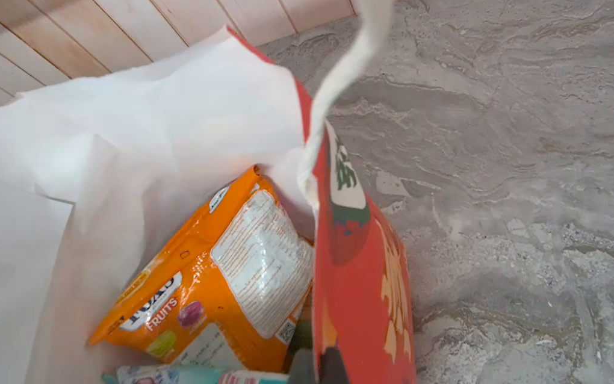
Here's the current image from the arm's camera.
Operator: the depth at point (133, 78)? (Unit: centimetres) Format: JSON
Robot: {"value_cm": 16.4}
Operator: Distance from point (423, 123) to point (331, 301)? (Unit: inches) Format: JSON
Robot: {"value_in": 12.1}
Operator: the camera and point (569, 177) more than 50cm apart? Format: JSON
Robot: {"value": false}
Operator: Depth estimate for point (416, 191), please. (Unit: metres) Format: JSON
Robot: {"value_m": 0.364}
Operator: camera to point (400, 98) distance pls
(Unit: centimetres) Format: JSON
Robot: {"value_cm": 40.4}
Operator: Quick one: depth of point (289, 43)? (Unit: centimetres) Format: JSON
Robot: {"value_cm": 50.0}
